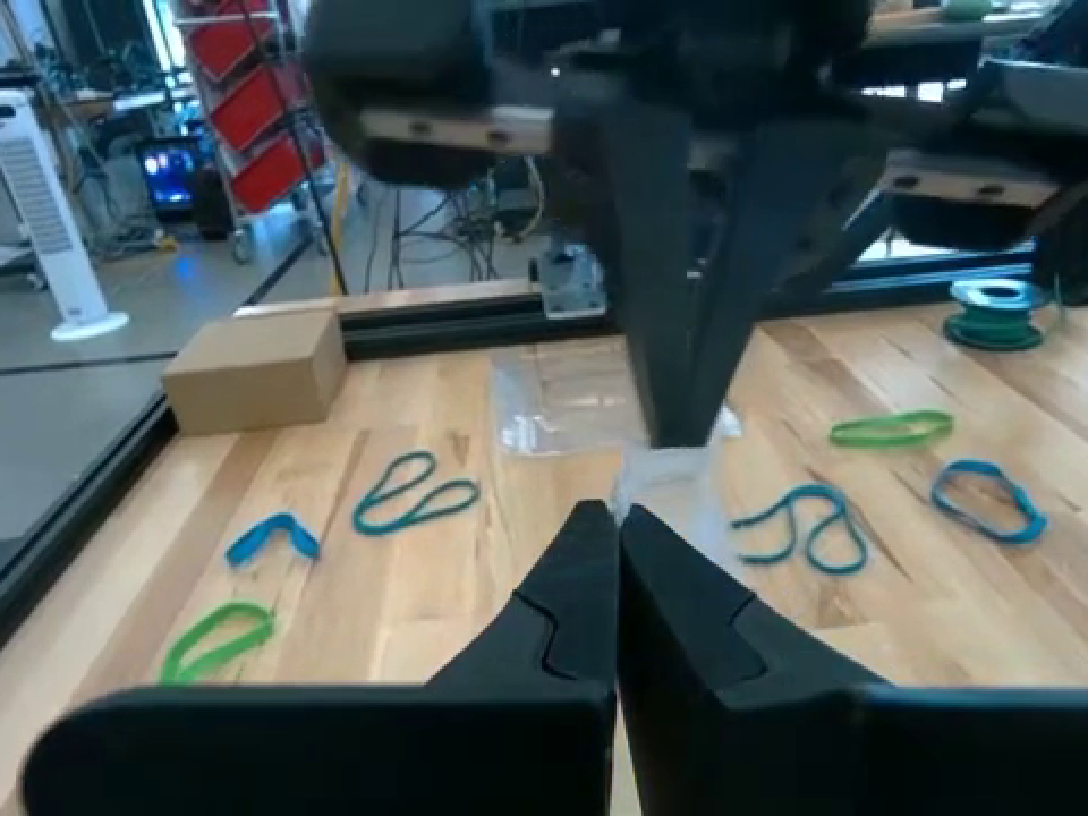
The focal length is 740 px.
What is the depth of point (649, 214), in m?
0.159
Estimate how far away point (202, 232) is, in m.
3.857
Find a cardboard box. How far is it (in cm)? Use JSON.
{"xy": [257, 372], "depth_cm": 50.9}
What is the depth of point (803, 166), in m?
0.156
